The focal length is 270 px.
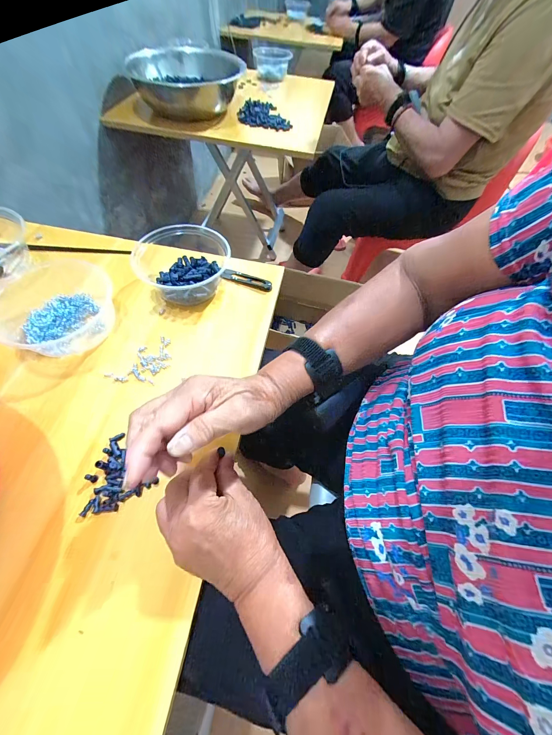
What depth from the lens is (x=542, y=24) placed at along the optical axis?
0.510m

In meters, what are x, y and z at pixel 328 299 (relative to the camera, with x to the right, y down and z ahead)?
(0.171, -0.223, 0.892)

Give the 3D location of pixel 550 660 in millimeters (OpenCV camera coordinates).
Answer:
(115, 123, 114)

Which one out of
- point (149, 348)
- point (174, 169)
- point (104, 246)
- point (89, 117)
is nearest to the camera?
point (149, 348)

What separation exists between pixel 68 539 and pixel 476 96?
1018mm

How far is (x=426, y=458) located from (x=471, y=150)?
33.08 inches

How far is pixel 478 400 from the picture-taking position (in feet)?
0.561

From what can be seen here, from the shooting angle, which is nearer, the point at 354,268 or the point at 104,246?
the point at 104,246

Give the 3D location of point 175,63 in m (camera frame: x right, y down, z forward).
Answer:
(-0.258, -0.780, 0.698)

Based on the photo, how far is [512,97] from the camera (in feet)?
1.858

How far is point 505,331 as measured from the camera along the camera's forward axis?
16.8 cm

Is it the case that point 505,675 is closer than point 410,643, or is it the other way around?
point 505,675

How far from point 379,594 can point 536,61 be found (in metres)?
0.958

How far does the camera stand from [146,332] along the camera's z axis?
0.391m

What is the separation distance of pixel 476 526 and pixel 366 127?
1.961 metres

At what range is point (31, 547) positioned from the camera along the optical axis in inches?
10.91

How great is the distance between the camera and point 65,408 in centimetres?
32.8

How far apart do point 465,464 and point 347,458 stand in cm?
15.1

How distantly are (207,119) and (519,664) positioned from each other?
1.021 m

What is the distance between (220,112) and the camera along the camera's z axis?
0.764 m

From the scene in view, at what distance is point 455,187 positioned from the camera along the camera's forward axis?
2.444 feet

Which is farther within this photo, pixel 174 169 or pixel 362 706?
pixel 174 169

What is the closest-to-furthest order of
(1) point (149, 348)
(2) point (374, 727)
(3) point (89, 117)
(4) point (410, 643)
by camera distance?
(2) point (374, 727) → (4) point (410, 643) → (1) point (149, 348) → (3) point (89, 117)
